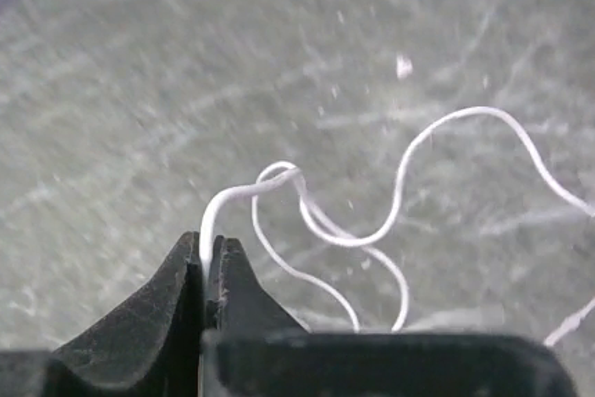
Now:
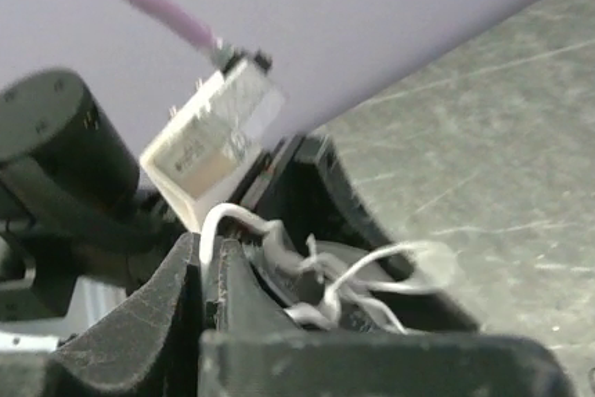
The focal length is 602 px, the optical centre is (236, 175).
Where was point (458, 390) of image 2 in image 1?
on the gripper
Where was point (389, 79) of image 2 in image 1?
out of view
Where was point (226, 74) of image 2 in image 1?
moved
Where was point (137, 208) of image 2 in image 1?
moved
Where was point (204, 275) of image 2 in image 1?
on the gripper
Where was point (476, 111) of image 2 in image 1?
out of view
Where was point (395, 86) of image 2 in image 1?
out of view
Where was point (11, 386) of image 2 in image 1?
on the gripper
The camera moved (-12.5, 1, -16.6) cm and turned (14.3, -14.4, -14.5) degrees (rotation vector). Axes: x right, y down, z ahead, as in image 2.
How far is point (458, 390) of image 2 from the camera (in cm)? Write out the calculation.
Match in image 1: it moves with the camera, so can't triangulate
Depth ≈ 3.2 cm
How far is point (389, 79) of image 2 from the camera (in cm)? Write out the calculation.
Match in image 1: out of view, so can't triangulate
Depth ≈ 79.4 cm
